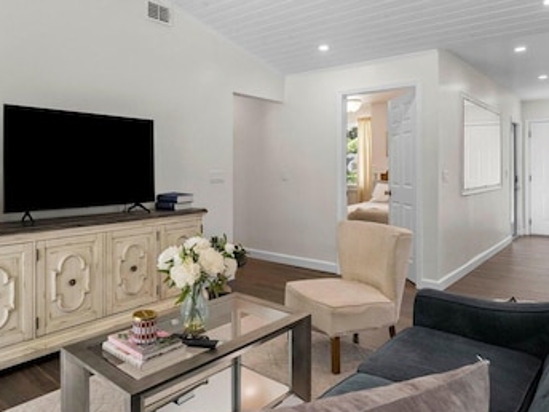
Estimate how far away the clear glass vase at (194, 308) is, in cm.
193.9
